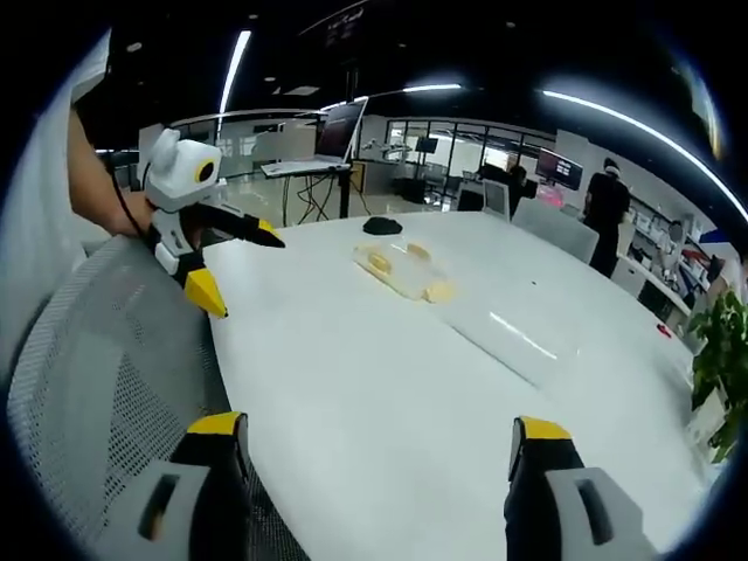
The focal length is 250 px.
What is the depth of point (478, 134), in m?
3.937
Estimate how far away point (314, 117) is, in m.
4.198
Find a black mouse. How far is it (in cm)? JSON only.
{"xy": [378, 224], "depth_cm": 59.8}
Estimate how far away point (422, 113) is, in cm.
431.9
